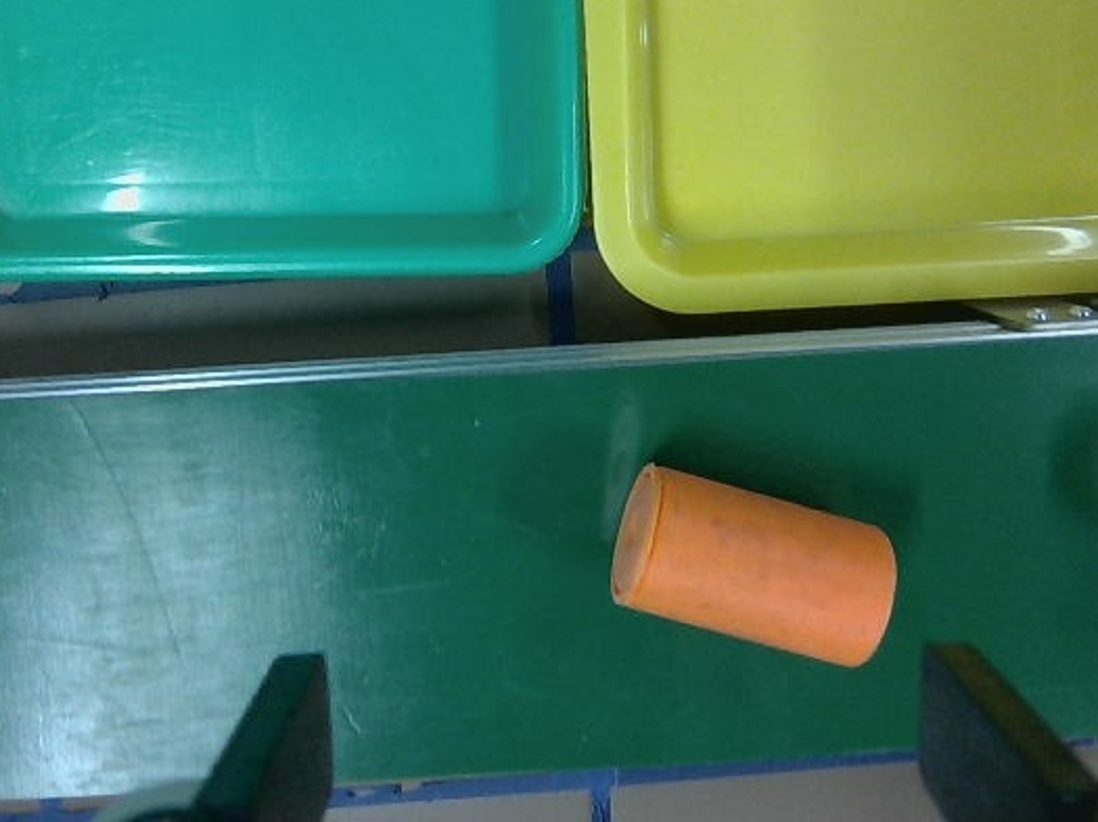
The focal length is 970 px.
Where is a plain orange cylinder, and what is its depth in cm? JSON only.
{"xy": [762, 569], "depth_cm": 30.9}
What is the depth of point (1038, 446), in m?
0.329
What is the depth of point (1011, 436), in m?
0.329
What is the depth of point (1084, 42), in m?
0.368
